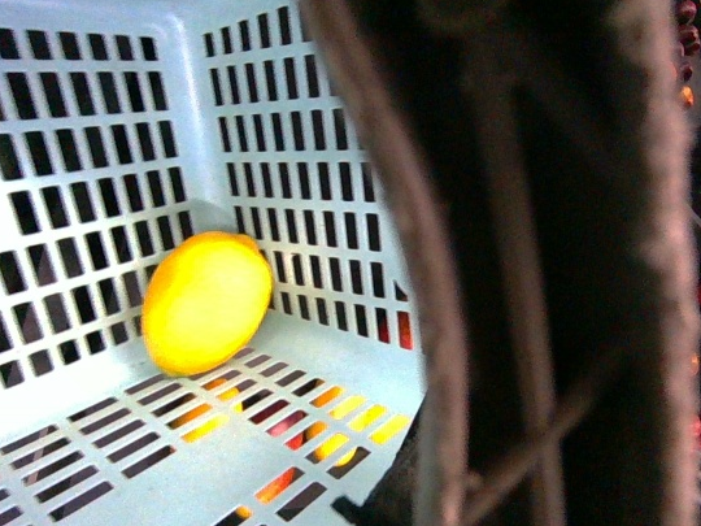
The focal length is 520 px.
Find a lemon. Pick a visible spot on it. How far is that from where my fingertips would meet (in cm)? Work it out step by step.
Where the fingertips would meet: pixel (457, 393), depth: about 10.2 cm
Lemon: pixel (209, 290), depth: about 26.6 cm
Forward = object depth - fingertip depth = 26.6 - 10.2 = 16.4 cm
Right of the fingertips: about -11.3 cm
Down from the fingertips: about -1.8 cm
Straight-line distance = sqrt(forward^2 + right^2 + down^2) = sqrt(16.4^2 + (-11.3)^2 + (-1.8)^2) = 20.0 cm
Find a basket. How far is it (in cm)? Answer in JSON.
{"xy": [169, 107], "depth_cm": 28.4}
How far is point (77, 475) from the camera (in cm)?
24.3
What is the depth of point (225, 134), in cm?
30.1
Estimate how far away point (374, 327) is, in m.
0.294
